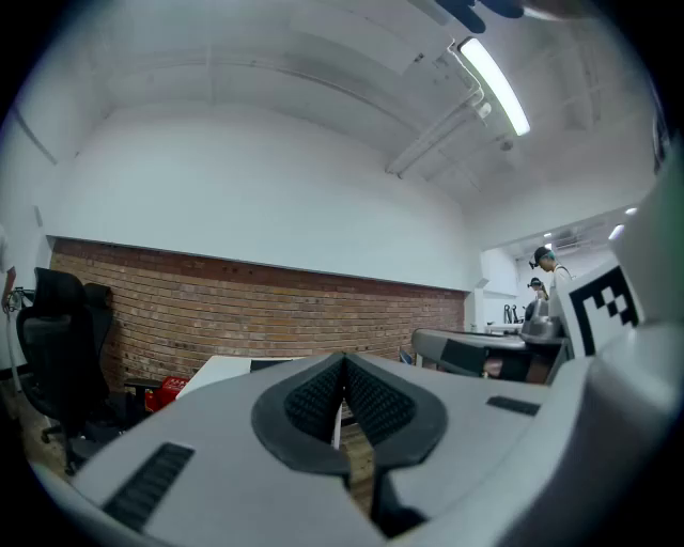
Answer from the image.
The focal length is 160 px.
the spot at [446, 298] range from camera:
2.10 meters
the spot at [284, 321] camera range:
1.17 meters
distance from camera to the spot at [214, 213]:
0.92 meters
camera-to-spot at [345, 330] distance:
1.37 meters
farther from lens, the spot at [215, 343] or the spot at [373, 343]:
the spot at [373, 343]
